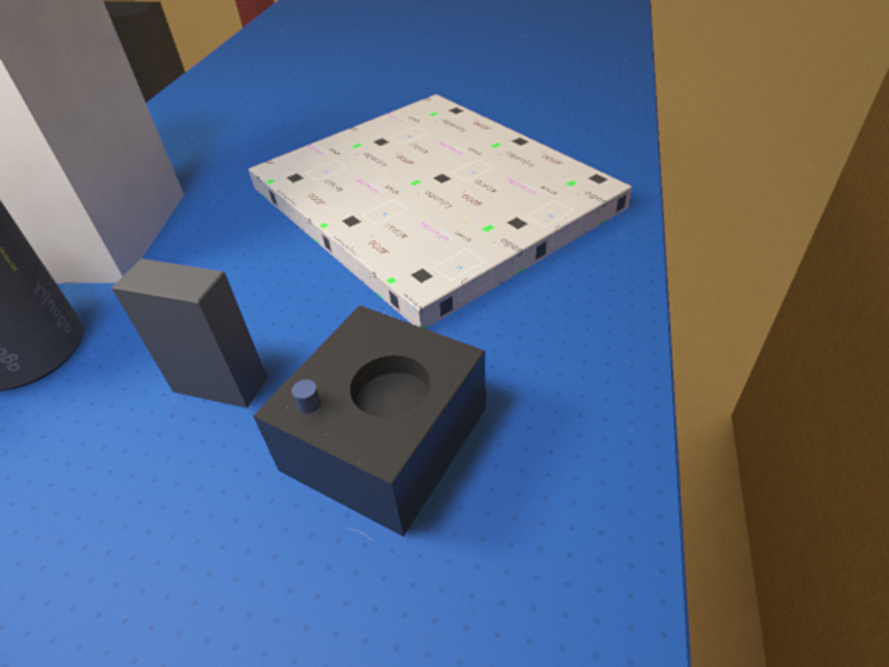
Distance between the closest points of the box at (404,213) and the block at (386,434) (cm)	3.6 cm
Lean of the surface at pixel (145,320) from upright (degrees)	0 degrees
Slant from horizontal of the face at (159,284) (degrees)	0 degrees
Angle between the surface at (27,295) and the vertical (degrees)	0 degrees
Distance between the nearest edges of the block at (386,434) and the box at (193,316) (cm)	4.4 cm
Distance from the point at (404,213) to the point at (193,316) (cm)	19.5 cm
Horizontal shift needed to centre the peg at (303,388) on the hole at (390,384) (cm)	4.0 cm
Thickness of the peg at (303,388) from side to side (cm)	1.1 cm
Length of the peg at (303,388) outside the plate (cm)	1.1 cm
